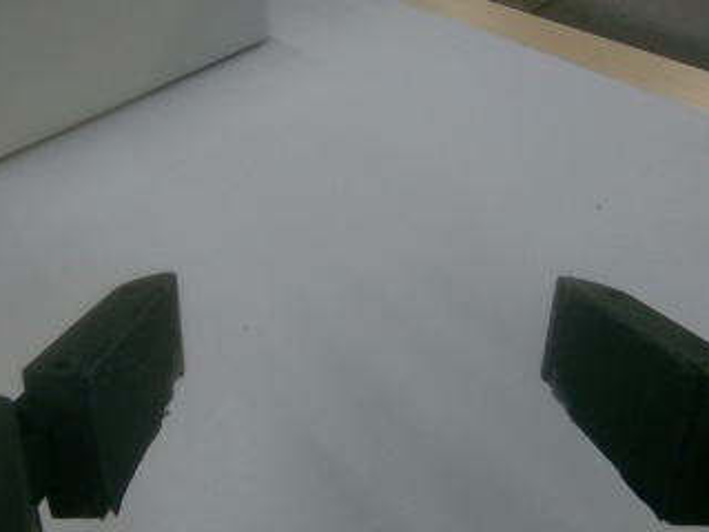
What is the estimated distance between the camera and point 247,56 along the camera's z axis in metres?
0.368

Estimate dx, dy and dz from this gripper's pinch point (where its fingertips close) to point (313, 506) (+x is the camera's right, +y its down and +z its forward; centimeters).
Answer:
(-1.5, 8.0, 5.8)

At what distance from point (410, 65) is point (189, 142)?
16.9 cm

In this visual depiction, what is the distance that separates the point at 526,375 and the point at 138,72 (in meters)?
0.306

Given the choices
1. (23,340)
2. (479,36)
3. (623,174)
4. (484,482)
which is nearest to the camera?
(484,482)

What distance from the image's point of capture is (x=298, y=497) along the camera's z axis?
17.3 centimetres

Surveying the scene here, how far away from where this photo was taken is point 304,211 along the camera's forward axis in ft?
0.862

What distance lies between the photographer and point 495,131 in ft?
0.988

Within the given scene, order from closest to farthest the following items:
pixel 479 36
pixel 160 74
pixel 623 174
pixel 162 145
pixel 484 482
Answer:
pixel 484 482 → pixel 623 174 → pixel 162 145 → pixel 160 74 → pixel 479 36

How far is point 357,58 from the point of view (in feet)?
1.183

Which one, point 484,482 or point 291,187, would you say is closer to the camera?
point 484,482

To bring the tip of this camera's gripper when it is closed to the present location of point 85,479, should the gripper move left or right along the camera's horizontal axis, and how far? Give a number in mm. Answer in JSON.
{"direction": "left", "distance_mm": 38}

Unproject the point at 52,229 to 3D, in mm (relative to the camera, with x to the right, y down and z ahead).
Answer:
(-170, -21, 257)

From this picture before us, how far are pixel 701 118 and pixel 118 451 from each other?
1.160 ft

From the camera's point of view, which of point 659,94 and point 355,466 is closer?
point 355,466

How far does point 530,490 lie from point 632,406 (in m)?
0.113

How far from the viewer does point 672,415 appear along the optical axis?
72 millimetres

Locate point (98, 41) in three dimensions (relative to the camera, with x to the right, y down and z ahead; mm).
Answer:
(-161, -142, 290)

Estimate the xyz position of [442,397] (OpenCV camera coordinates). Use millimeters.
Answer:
(35, 53, 196)

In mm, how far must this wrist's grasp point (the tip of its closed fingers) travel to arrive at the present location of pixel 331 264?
128

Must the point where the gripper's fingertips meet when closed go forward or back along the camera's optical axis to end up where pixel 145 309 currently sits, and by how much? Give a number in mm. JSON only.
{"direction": "back", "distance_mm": 34}

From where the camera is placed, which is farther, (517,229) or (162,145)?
(162,145)

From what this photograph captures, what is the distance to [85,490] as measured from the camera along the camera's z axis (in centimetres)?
6.4

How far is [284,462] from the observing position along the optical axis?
18.1cm

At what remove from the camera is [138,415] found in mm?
75

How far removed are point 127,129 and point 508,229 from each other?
249 mm

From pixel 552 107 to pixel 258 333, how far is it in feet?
0.774
